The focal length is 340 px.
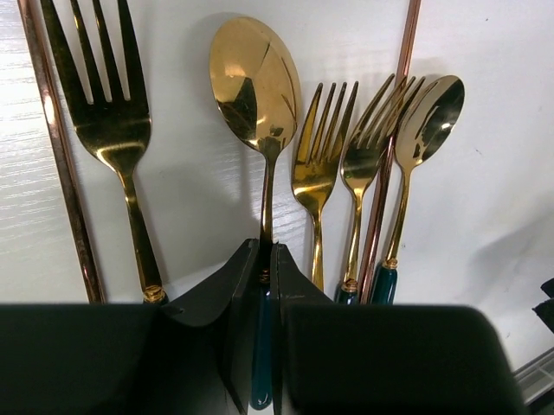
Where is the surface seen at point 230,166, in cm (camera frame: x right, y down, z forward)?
(-1.9, -1.8, 13.7)

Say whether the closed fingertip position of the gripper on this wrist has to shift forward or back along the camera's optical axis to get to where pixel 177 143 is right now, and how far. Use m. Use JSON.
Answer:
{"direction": "back", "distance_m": 0.024}

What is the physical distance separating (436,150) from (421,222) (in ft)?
0.161

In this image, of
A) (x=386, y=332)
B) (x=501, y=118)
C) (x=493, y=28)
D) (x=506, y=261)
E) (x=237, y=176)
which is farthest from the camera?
(x=506, y=261)

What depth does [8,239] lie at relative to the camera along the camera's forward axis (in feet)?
0.365

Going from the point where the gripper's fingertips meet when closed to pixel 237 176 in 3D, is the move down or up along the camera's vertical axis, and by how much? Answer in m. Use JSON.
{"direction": "up", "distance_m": 0.031}

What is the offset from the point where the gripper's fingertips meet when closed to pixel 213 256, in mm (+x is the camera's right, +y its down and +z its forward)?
(-21, 3, -3)

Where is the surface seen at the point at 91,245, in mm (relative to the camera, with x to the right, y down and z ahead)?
(-68, 13, 123)

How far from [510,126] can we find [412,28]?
0.104 metres

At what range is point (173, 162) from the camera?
4.99 inches

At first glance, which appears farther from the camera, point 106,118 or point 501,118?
point 501,118

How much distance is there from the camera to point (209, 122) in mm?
128

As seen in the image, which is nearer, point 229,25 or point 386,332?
point 386,332

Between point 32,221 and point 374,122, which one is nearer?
point 32,221

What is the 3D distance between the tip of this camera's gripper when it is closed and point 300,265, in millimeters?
29

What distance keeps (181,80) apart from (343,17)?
0.234 ft

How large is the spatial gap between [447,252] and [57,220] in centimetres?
21.6

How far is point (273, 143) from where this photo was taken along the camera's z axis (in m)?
0.133

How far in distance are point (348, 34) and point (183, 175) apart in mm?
89

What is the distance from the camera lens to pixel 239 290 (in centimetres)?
9.0

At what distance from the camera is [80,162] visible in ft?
0.372

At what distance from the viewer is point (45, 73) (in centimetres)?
10.2

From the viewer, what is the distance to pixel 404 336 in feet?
0.104

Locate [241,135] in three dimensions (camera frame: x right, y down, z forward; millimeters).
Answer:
(-13, -28, 128)

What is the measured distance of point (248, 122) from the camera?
0.414ft

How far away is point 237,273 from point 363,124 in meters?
0.094

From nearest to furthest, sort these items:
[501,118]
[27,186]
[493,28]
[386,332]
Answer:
1. [386,332]
2. [27,186]
3. [493,28]
4. [501,118]
